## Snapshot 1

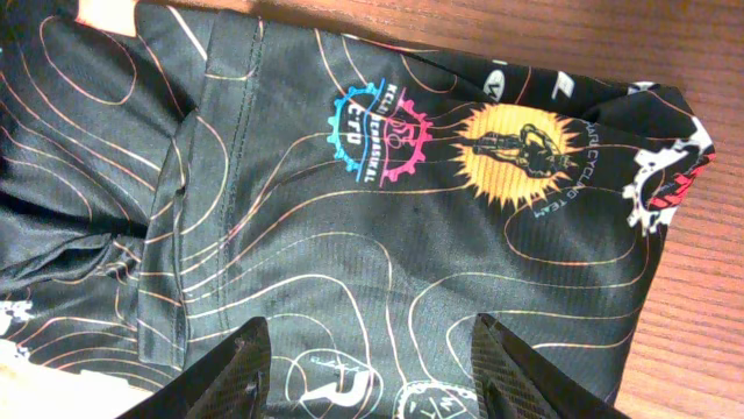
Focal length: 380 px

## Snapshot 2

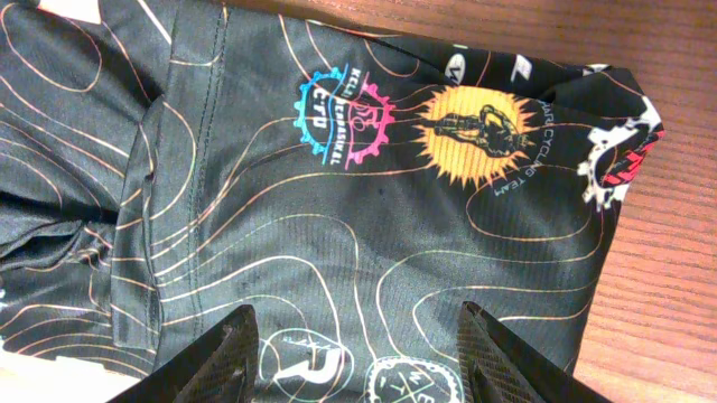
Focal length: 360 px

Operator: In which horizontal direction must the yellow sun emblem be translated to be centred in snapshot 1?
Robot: left
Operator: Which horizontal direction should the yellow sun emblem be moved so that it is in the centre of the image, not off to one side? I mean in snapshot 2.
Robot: left
